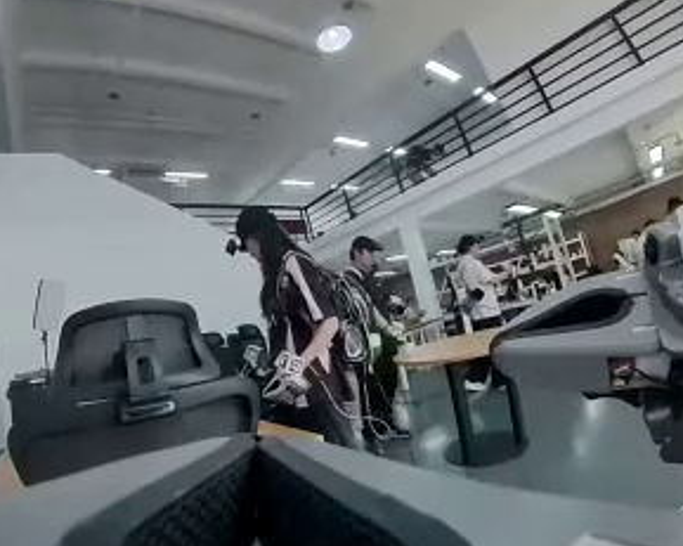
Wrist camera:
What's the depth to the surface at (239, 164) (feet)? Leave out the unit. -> 27.3
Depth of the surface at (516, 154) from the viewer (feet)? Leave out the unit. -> 14.4
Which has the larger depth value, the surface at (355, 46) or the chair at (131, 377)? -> surface at (355, 46)
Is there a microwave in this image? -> no
